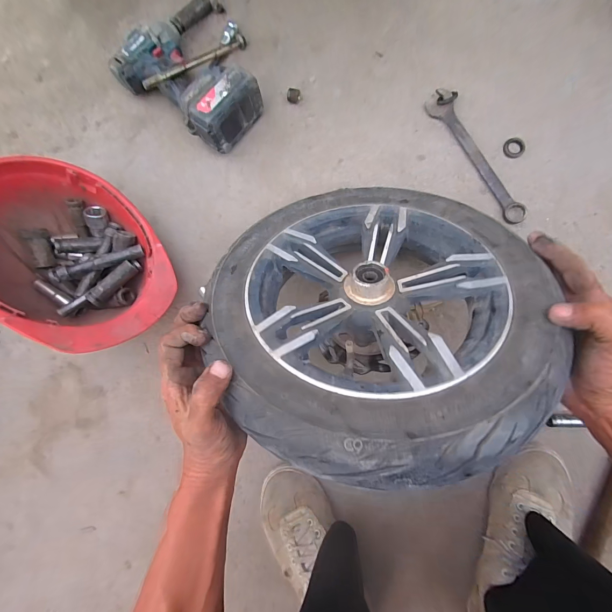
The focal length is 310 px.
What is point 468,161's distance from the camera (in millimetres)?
493

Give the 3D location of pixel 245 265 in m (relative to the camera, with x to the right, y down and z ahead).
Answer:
(-0.073, -0.049, 0.375)

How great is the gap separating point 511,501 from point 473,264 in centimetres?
33.7

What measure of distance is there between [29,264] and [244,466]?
18.33 inches

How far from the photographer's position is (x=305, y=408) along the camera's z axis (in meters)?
0.250

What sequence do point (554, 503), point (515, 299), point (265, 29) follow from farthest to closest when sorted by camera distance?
point (265, 29) > point (554, 503) > point (515, 299)

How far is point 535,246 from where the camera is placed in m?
0.329

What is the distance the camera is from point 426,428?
232 mm

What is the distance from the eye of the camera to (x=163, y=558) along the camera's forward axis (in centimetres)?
26.4

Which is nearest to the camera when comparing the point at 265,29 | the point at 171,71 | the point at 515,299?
the point at 515,299

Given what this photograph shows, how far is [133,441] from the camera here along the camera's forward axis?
1.772 feet

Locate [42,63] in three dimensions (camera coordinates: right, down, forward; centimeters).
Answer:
(-49.4, -45.6, 58.4)

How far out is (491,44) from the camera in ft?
1.657

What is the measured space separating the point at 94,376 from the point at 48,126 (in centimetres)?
46.6

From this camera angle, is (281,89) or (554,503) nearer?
(554,503)

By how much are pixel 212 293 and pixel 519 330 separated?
306 millimetres

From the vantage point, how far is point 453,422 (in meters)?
0.233

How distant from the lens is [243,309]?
32.9 centimetres

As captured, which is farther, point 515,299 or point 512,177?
point 512,177

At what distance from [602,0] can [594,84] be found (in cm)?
14.4

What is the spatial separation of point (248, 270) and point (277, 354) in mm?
124

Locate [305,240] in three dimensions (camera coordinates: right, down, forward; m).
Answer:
(-0.001, -0.083, 0.393)
